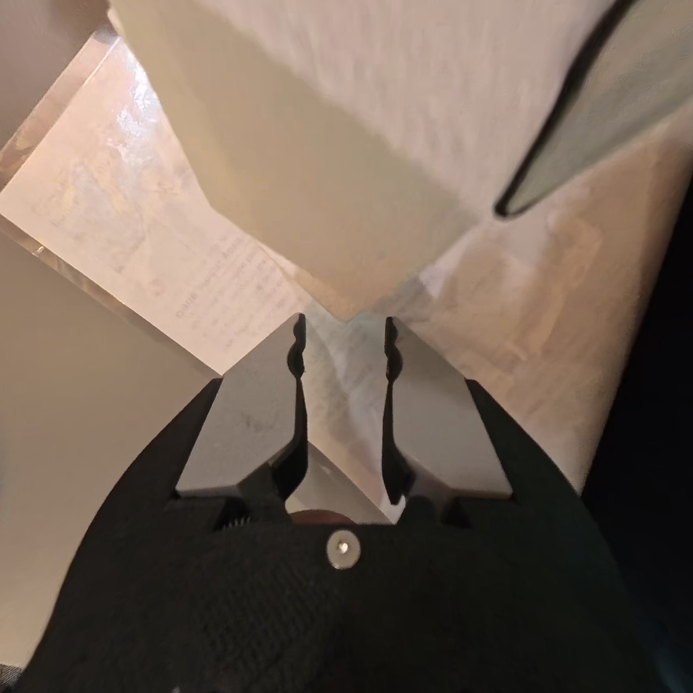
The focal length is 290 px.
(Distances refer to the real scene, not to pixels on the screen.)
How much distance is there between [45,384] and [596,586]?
0.718ft

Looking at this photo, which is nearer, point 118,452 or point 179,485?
point 179,485

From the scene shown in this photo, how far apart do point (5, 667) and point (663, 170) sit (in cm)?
43.0

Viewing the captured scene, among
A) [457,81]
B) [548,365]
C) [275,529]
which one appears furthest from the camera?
[548,365]

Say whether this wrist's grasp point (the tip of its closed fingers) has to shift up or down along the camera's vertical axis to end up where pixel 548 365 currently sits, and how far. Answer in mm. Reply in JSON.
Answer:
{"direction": "down", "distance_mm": 25}

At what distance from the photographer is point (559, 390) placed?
149 millimetres

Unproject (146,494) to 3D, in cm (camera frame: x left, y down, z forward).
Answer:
(4.2, 3.1, 6.2)

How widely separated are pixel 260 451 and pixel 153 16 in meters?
0.073

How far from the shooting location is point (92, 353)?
0.485 feet

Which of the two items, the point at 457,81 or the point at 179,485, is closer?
the point at 457,81

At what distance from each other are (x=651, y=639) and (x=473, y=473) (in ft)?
0.542

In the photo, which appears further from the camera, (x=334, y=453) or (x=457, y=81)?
(x=334, y=453)

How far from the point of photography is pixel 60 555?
155 mm

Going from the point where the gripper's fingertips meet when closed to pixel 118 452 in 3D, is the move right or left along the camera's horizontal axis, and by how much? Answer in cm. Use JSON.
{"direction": "left", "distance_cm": 12.0}

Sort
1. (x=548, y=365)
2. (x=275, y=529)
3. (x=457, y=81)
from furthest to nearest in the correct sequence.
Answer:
(x=548, y=365) → (x=275, y=529) → (x=457, y=81)

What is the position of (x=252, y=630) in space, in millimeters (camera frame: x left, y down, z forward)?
(13, 40, 41)

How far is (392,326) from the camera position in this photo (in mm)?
122

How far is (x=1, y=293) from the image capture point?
0.465 feet

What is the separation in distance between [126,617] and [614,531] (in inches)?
7.70

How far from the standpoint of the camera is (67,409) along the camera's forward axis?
0.149m

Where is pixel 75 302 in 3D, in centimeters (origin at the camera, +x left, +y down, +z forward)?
(13.5, -2.2, 14.5)

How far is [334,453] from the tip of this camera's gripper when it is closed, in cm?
7.4

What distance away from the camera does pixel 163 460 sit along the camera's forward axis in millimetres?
68

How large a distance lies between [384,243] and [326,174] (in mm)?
13

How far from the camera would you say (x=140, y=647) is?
0.131 feet

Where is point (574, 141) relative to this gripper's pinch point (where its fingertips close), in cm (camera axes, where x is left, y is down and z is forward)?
(-3.2, -1.4, -11.2)

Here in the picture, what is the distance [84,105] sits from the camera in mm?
137
